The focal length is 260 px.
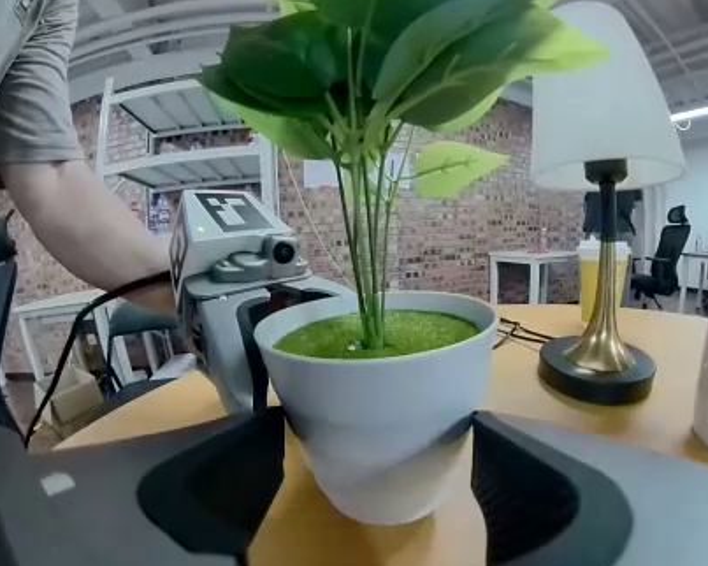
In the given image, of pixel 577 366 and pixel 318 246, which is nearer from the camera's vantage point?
pixel 577 366

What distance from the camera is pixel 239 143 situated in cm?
190.3

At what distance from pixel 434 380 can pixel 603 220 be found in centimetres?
25.4

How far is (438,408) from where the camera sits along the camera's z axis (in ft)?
0.295

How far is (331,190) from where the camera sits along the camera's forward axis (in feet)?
6.861

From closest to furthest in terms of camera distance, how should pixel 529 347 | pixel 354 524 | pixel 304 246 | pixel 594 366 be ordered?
pixel 354 524, pixel 594 366, pixel 529 347, pixel 304 246

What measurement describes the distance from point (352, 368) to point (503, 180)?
2934 mm

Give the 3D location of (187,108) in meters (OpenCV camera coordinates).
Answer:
(-1.147, -1.174, 1.475)

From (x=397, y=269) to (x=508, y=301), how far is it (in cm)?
128.2

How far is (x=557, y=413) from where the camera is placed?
0.599ft

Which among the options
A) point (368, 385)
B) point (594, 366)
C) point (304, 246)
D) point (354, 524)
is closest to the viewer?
point (368, 385)

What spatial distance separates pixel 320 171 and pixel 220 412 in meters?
2.086

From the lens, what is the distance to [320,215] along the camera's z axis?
210.6 centimetres

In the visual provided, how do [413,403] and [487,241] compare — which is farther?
[487,241]

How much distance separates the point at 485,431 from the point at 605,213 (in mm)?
251

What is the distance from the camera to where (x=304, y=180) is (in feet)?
6.710

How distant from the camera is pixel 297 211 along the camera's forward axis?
207.0 centimetres

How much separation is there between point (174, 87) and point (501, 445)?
1967 mm

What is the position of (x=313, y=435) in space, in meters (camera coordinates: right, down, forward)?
(-0.017, 0.062, 0.100)

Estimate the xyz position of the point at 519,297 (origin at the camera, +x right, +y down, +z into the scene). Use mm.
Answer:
(1744, 156, 2507)

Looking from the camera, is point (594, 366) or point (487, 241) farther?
point (487, 241)

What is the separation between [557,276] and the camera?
2.642 m

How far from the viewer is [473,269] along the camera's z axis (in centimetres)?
239.3
